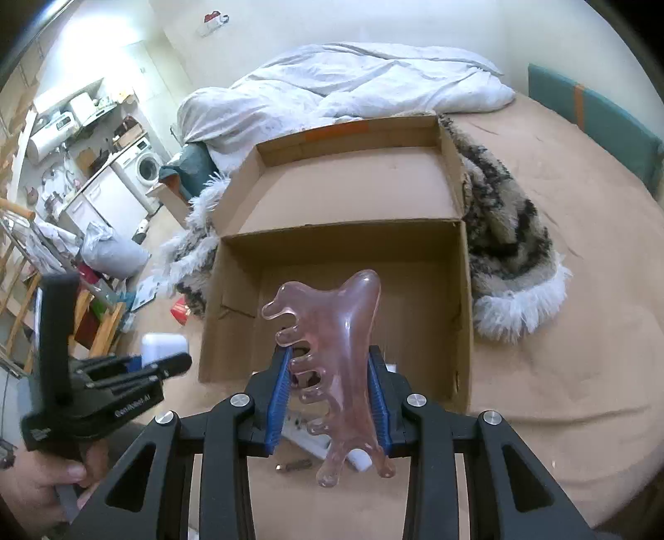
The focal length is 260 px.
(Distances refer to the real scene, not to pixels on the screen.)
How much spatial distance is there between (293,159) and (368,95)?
0.60 metres

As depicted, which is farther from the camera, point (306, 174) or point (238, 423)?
point (306, 174)

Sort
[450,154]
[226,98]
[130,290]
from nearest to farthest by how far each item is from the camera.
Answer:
1. [450,154]
2. [226,98]
3. [130,290]

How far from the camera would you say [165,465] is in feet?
0.14

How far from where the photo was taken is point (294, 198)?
29.5 centimetres

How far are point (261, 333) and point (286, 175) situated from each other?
233mm

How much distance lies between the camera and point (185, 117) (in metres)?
0.50

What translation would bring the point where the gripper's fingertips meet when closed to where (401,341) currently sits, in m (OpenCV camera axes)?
(0.084, 0.027, 0.163)

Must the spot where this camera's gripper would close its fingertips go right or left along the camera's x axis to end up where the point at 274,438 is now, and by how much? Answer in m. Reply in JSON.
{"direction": "left", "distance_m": 0.019}

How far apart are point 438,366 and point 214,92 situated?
2.547 ft

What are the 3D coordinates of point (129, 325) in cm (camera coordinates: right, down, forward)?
(-126.9, 23.7, 124.0)

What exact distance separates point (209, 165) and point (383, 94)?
2.092 ft

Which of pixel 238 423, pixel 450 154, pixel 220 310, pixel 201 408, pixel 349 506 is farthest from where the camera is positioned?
pixel 201 408

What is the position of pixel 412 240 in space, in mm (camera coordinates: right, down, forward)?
(88, -51, 261)

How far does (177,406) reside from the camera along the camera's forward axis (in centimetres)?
33.3

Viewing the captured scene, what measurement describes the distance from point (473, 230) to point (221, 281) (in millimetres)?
327

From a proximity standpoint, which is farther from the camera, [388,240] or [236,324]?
[236,324]

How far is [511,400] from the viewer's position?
219 mm

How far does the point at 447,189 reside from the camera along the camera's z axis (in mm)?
238

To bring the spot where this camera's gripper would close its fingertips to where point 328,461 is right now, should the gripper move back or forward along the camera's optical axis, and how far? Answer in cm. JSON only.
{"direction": "back", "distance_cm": 2.0}

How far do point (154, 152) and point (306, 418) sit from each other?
3.28 m

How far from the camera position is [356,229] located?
0.820ft

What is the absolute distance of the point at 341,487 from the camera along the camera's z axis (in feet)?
0.73

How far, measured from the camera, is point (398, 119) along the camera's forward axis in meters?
0.29

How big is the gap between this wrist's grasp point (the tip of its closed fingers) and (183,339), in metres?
0.16

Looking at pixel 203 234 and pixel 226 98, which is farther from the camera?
pixel 226 98

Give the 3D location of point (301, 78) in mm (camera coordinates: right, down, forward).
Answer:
(-132, -976, 891)
